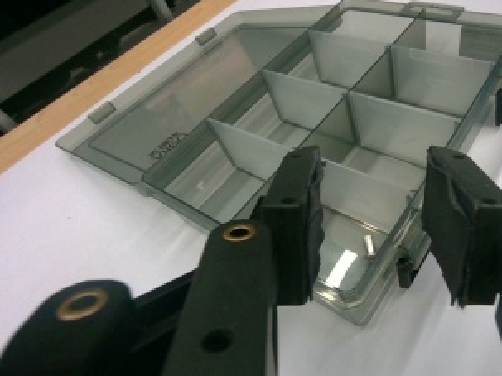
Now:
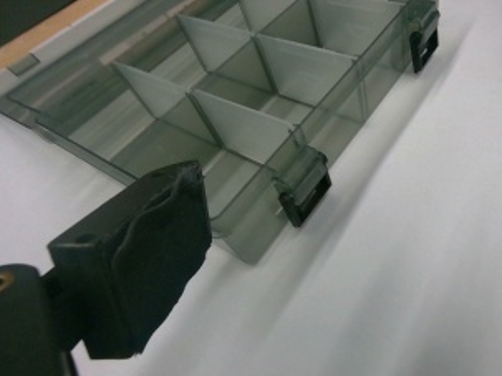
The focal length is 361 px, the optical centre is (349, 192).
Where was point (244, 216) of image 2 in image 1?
[371, 285]
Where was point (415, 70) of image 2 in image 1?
[496, 122]
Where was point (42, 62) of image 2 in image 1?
[118, 109]
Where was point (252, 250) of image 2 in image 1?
[364, 314]
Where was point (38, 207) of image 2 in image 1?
[131, 259]
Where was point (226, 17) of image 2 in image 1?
[301, 68]
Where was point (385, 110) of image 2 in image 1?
hidden
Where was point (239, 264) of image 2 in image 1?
[346, 325]
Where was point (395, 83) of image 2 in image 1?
[477, 136]
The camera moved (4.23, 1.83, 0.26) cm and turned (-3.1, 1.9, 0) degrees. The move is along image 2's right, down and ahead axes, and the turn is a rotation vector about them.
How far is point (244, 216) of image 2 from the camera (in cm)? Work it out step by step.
Match in image 1: (371, 285)
Lens distortion: small
Without the rotation = (371, 285) rotated by (3.1, -1.9, 0) degrees = (359, 264)
Disparity in x = 359 − 244 = 115 px
Pixels from centre = 359 − 349 = 10 px
Depth = (focal length × move right − pixels from centre × move ahead) ÷ disparity = (361 × 4.23 − 10 × 0.26) ÷ 115 = (1527.03 − 2.6) ÷ 115 = 1524.43 ÷ 115 = 13.3 cm
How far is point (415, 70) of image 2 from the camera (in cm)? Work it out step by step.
Match in image 1: (496, 122)
Lens distortion: small
Without the rotation = (496, 122) rotated by (3.1, -1.9, 0) degrees = (484, 103)
Disparity in x = 484 − 415 = 69 px
Pixels from centre = 484 − 349 = 135 px
Depth = (focal length × move right − pixels from centre × move ahead) ÷ disparity = (361 × 4.23 − 135 × 0.26) ÷ 69 = (1527.03 − 35.1) ÷ 69 = 1491.93 ÷ 69 = 21.6 cm
